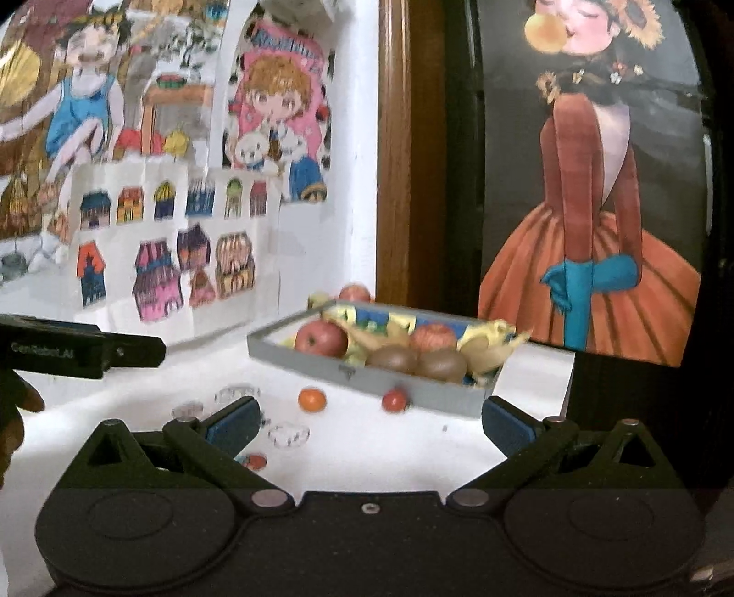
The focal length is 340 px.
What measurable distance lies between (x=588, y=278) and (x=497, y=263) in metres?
0.240

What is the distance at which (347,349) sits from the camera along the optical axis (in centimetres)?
48.4

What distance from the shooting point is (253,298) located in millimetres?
569

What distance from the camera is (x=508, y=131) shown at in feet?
2.333

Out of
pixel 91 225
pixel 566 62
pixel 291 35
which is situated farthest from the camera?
pixel 566 62

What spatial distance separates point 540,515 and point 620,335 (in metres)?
0.872

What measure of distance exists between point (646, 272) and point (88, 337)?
0.943 metres

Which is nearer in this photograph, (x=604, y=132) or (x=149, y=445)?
(x=149, y=445)

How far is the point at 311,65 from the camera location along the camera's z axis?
1.793 ft

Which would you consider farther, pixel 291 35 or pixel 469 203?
pixel 469 203

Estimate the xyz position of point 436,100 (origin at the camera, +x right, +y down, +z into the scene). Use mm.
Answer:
(161, -525, 708)

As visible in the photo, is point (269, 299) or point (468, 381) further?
point (269, 299)

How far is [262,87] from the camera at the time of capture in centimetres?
48.2

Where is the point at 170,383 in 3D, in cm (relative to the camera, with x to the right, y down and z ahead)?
(-27.1, 9.1, 40.4)

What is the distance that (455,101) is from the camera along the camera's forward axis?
75.2 centimetres

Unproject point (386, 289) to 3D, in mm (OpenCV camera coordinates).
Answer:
(37, -60, 758)

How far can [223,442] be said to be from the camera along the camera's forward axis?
0.097 metres

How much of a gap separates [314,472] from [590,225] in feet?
2.543

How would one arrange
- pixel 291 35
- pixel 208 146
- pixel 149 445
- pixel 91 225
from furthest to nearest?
pixel 291 35
pixel 208 146
pixel 91 225
pixel 149 445

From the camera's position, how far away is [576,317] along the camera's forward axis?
2.429 ft

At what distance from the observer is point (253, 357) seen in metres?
0.499

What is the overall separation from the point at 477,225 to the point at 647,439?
830 mm

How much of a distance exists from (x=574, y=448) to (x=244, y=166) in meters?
0.577
